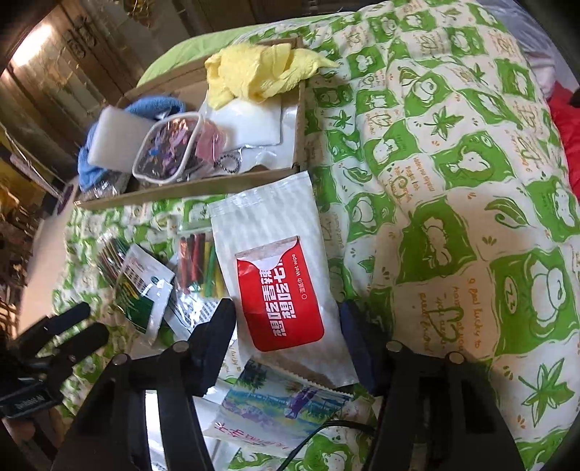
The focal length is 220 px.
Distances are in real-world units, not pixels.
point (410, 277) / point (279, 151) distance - 13.5cm.
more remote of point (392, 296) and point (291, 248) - Point (291, 248).
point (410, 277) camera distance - 9.3cm.
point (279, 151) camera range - 17.0cm.
